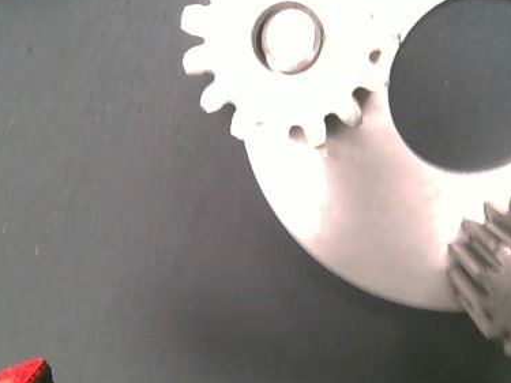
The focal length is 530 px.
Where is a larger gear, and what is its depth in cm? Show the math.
Position in the image: (288, 26)
Edges: (186, 72), (368, 3)
Span in pixels = √((368 − 186)² + (72 − 3)²) = 195 px
True span ≈ 4.3 cm
Distance from the camera = focal length × true span / span in pixels = 530 × 4.3 / 195 = 11.7 cm
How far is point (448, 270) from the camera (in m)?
0.158
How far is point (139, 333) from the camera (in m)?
0.188
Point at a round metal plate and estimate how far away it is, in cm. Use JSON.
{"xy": [369, 209], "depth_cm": 15.7}
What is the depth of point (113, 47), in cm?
15.7
